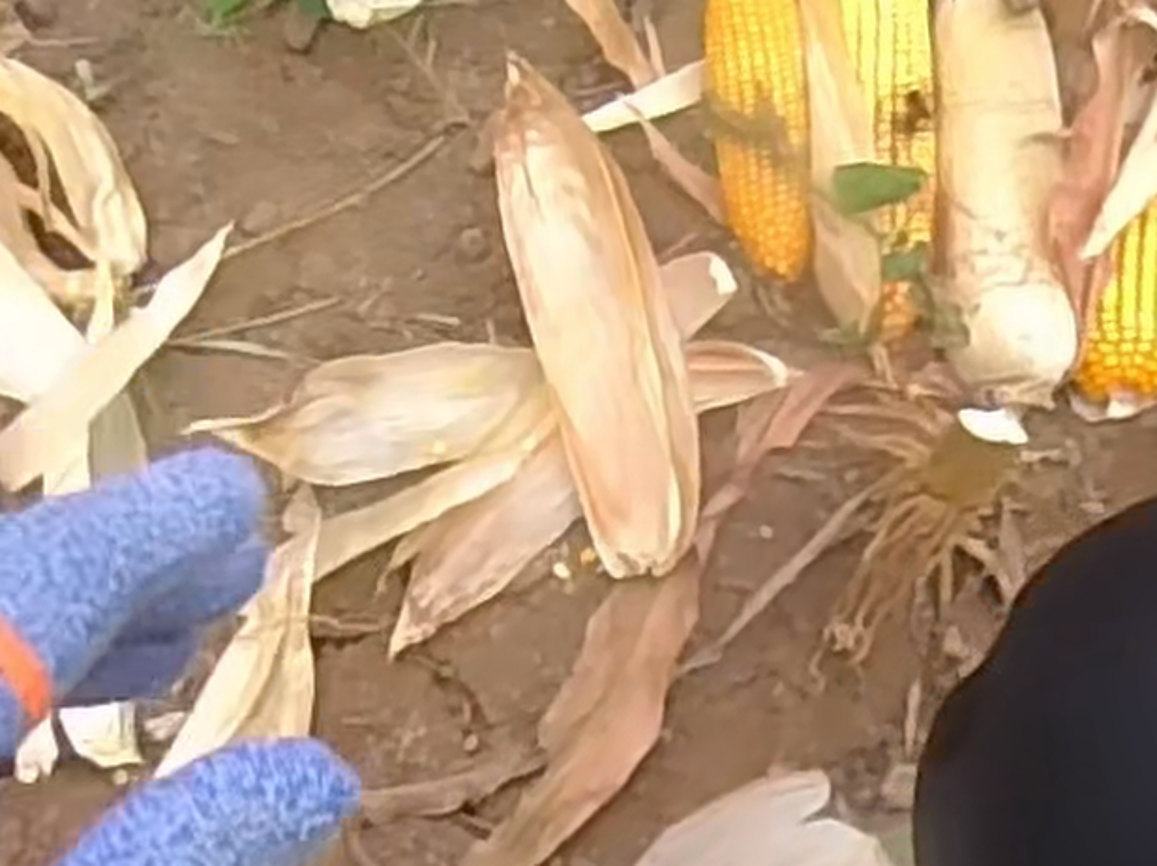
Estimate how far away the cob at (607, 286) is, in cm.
66.9
